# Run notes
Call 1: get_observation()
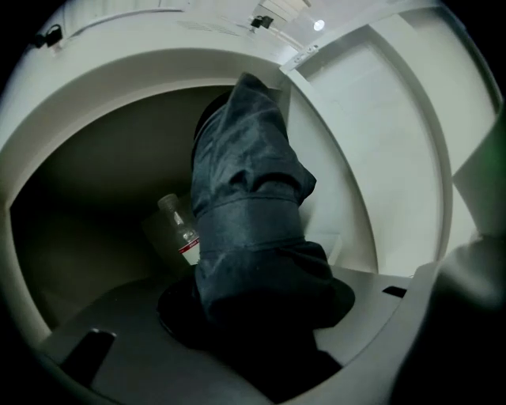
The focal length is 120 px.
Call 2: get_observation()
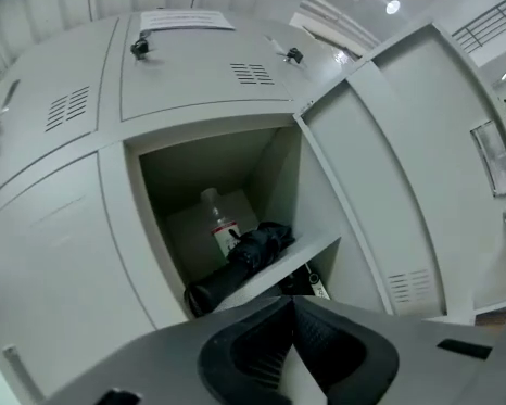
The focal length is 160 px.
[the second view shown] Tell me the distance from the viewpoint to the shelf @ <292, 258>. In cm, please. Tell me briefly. That's 22.8 cm.
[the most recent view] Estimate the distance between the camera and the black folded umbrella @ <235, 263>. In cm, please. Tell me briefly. Approximately 22.7 cm.
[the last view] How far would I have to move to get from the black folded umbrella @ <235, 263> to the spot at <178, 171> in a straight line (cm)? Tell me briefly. Roughly 18.2 cm in a straight line.
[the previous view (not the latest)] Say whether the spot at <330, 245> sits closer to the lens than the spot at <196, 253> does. yes
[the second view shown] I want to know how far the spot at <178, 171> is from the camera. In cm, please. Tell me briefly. About 28.3 cm.
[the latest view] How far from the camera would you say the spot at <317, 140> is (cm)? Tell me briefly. 24.3 cm.
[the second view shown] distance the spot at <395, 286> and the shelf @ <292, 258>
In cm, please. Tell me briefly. My estimate is 18.0 cm.
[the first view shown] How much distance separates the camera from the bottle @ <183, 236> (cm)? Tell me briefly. About 18.1 cm from the camera.
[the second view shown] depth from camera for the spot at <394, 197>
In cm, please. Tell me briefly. Approximately 16.8 cm.
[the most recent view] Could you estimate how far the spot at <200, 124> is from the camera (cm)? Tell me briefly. It's 19.7 cm away.
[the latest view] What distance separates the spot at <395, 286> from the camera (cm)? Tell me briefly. Close to 17.8 cm.
